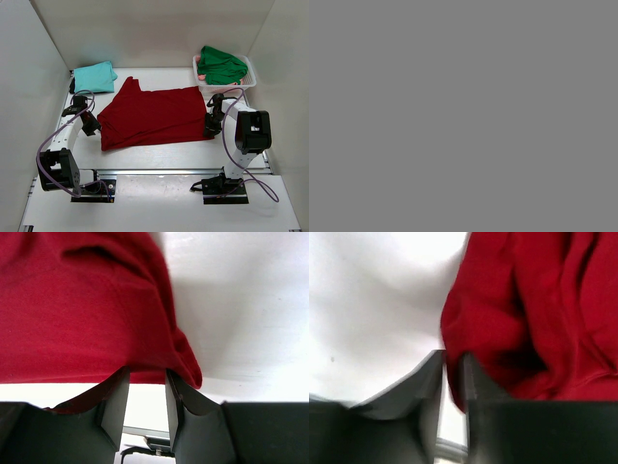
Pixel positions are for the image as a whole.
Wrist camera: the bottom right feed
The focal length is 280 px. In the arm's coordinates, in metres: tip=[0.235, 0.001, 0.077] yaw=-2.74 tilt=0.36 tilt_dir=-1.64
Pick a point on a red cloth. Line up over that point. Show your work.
Red cloth: at (581, 280)
Going straight down, the gripper lands at: (441, 300)
Error right in the image ≈ 0.096 m
Error up in the image ≈ 0.017 m
Image right, in the arm's axes = (cos(yaw), sin(yaw)) = (cos(-2.74), sin(-2.74)) = (-0.920, -0.391)
Image up, in the arm's axes = (-sin(yaw), cos(yaw)) = (0.391, -0.920)
Move = error right * image right + error up * image up = 0.096 * (-0.920, -0.391) + 0.017 * (0.391, -0.920) = (-0.082, -0.053) m
Goal = tip + move = (0.235, 0.001) + (-0.082, -0.053) = (0.153, -0.052) m
Length of the move = sqrt((-0.082)^2 + (-0.053)^2) = 0.098 m
Lined up to begin with (within 0.02 m)? 0.098 >= 0.02, so no
